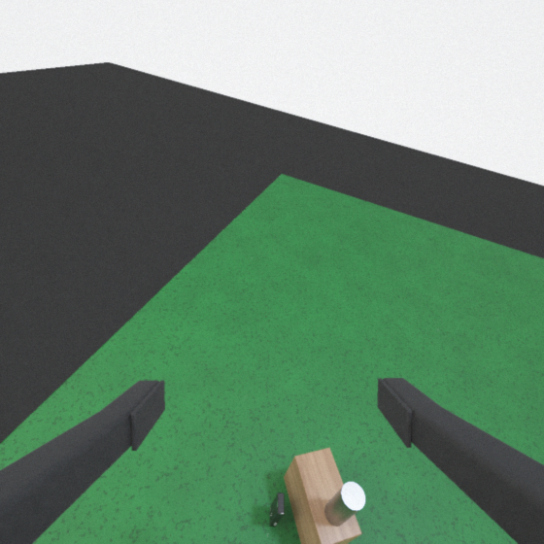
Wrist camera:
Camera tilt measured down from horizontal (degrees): 40°
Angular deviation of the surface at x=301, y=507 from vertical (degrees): 0°
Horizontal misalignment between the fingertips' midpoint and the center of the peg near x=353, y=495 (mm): 94 mm
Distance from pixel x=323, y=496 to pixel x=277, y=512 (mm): 45 mm
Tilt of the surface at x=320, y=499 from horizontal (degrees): 1°
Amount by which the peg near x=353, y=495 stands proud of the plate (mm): 51 mm
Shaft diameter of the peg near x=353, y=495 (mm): 19 mm
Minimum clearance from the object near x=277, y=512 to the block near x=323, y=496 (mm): 17 mm
